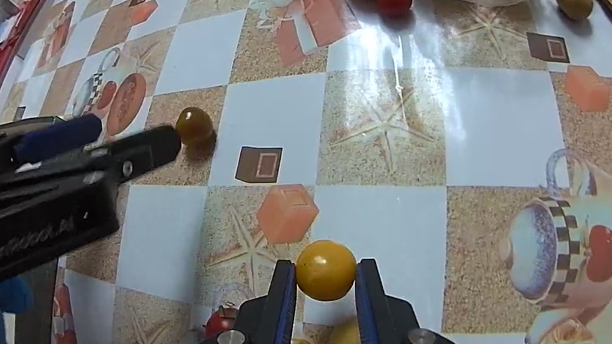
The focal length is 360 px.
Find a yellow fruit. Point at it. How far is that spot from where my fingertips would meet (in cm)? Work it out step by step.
Where the fingertips would meet: at (326, 279), depth: about 12.9 cm
Yellow fruit: at (326, 270), depth: about 11.1 cm
Forward = object depth - fingertip depth = 11.1 - 12.9 = -1.8 cm
Right of the fingertips: about 0.0 cm
Down from the fingertips: about -0.8 cm
Straight-line distance = sqrt(forward^2 + right^2 + down^2) = sqrt((-1.8)^2 + 0.0^2 + (-0.8)^2) = 2.0 cm
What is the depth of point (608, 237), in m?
0.126
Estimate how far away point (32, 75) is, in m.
0.313
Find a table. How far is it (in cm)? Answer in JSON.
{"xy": [390, 111], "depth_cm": 17.4}
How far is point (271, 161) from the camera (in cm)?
18.4
